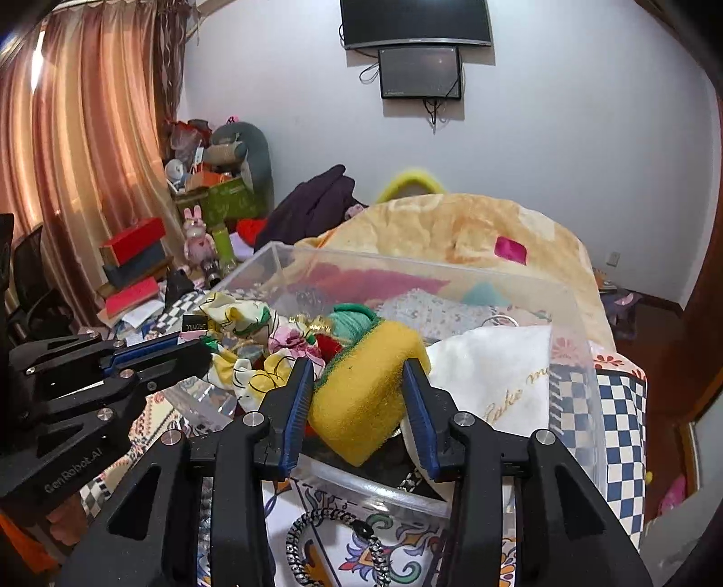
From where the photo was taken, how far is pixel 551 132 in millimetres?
928

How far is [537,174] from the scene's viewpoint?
3.598ft

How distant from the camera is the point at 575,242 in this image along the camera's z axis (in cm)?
57.2

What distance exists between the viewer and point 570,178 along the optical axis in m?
1.016

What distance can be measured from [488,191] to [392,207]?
2.755ft

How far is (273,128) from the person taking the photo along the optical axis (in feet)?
4.737

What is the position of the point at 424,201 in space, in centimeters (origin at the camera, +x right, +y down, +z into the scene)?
(19.6, -27.2, 72.4)

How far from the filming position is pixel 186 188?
133.7cm

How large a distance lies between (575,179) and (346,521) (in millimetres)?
1639

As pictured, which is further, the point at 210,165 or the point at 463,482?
the point at 210,165

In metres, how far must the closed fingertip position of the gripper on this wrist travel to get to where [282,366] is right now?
0.040

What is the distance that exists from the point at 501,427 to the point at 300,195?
2.967ft

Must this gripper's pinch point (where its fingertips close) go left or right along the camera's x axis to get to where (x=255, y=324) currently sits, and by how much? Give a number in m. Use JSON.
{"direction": "left", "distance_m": 0.055}

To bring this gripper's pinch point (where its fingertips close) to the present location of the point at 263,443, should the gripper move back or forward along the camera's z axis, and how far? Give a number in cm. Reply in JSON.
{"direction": "back", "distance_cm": 6.0}

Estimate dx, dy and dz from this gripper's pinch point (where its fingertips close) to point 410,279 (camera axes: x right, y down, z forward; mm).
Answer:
(43, -52, 81)

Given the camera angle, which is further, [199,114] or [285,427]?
[199,114]

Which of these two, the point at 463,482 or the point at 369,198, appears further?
the point at 369,198

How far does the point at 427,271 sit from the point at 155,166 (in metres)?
1.889

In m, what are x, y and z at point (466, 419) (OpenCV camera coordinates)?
(0.034, 0.036, 0.074)

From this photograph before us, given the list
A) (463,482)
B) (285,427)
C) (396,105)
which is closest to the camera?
(463,482)

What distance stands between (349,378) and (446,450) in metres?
0.053

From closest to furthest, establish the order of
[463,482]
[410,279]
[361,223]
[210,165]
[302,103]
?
1. [463,482]
2. [410,279]
3. [361,223]
4. [302,103]
5. [210,165]

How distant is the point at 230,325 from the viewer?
0.467 feet

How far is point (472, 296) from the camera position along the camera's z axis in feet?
0.644

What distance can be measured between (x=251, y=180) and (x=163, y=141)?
83.0 cm

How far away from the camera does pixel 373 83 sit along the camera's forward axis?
1.126 m

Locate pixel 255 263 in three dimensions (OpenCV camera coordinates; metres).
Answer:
(-0.084, -0.031, 0.228)
